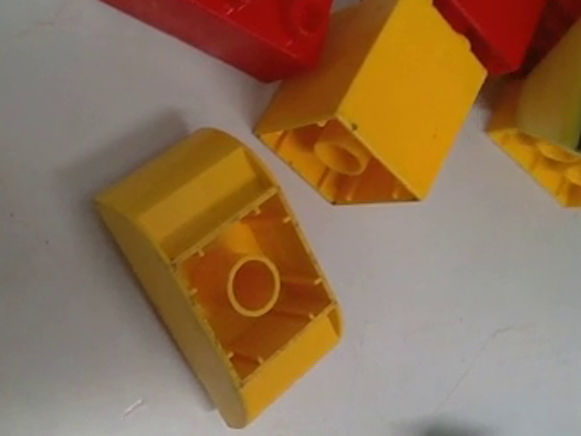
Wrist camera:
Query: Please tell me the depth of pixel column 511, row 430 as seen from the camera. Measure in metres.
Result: Roughly 0.229 metres from the viewpoint.
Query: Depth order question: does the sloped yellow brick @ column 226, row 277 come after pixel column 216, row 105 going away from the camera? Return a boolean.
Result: false
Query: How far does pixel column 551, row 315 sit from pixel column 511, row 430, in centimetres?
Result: roughly 4.1 centimetres
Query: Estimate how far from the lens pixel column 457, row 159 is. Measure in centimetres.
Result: About 21.3 centimetres.
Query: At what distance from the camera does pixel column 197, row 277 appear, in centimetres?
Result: 14.0 centimetres from the camera.
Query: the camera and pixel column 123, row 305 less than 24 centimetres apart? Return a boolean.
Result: true
